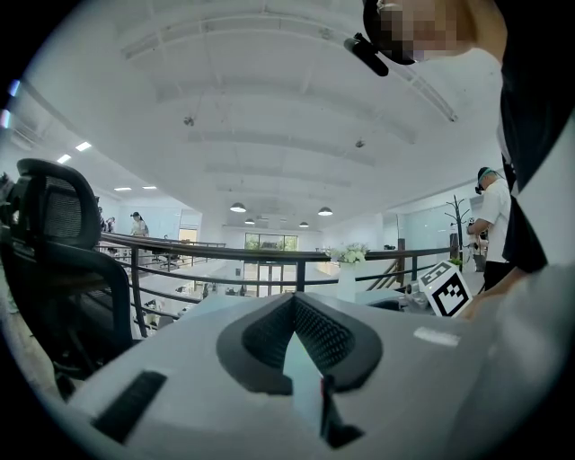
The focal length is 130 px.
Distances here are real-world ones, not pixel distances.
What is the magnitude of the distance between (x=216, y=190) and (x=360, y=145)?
19.063ft

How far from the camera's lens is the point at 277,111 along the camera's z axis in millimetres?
2383

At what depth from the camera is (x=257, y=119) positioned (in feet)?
8.414

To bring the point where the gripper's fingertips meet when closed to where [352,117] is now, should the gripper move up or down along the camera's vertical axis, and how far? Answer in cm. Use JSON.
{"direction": "up", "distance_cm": 240.7}

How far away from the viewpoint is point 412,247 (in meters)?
4.060

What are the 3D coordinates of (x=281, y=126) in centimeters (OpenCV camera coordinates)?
(-22.4, -246.9, 280.8)

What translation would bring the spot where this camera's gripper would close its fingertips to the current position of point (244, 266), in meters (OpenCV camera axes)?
(-2.813, 2.247, 7.742)

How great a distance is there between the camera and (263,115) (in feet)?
8.114

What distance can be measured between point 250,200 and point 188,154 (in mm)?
3453

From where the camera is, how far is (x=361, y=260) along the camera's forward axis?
1.961ft

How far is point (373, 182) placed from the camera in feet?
14.829

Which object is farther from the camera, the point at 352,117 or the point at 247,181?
the point at 247,181

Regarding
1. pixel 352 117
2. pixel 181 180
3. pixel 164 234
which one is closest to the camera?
pixel 352 117

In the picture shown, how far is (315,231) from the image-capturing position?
6.802 m

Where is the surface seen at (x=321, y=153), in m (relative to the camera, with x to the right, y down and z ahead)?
(0.864, -2.166, 3.548)

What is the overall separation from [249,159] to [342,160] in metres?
3.010

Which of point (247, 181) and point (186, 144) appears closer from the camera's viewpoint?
point (186, 144)

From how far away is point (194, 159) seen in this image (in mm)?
3538

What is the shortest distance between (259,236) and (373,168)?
19.143ft

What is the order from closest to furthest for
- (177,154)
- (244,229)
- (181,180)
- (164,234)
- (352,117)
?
1. (352,117)
2. (177,154)
3. (181,180)
4. (164,234)
5. (244,229)

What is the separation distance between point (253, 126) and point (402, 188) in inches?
187.26

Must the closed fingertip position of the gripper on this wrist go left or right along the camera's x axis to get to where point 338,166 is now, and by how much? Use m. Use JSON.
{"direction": "right", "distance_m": 1.597}

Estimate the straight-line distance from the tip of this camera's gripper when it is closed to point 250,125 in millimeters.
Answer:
3796

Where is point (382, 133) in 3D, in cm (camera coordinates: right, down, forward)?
(225.4, -235.9, 256.7)

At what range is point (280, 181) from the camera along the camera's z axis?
5225mm

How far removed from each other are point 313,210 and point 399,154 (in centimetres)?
443.8

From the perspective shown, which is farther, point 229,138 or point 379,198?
point 379,198
